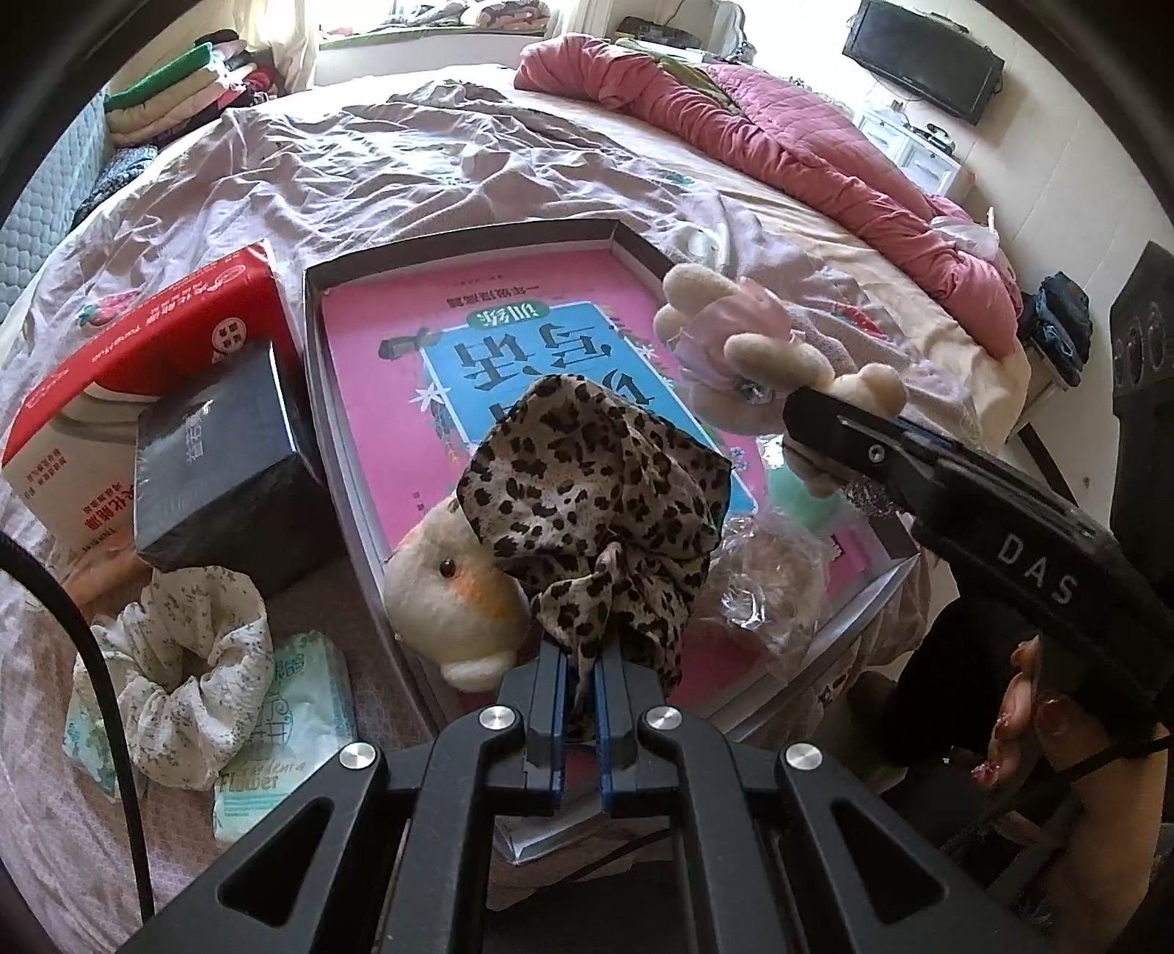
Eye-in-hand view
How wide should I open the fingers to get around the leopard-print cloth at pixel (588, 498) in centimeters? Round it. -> Somewhere near 8 cm.
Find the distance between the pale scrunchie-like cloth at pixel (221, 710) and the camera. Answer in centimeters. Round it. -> Close to 9 cm.
